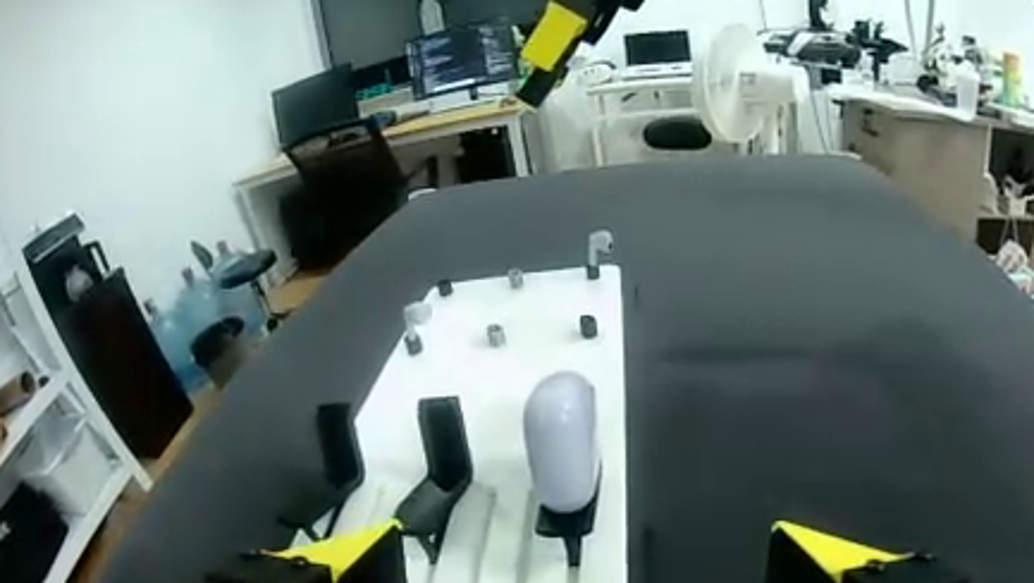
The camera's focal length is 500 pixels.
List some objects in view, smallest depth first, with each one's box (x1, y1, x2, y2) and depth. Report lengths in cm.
1. white electric fan: [693, 24, 807, 148], 109.7 cm
2. black office chair: [287, 122, 408, 270], 177.5 cm
3. computer monitor: [406, 24, 518, 98], 222.0 cm
4. computer monitor: [626, 31, 693, 67], 225.8 cm
5. computer monitor: [272, 65, 361, 148], 232.1 cm
6. wooden desk: [234, 98, 533, 282], 240.4 cm

